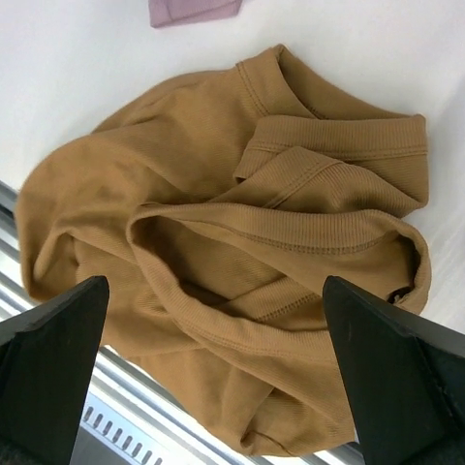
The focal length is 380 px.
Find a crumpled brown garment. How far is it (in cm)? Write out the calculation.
Position in the image: (195, 193)
Edges: (153, 378), (315, 72)
Span in the image = sqrt((315 - 153)^2 + (378 - 72)^2) = 346 px
Actual span: about 25.2 cm
Depth = focal length * actual span / span in the image = 380 * 25.2 / 346 = 27.7 cm
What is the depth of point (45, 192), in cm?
28.3
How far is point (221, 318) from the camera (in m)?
0.25
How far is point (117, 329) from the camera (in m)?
0.29
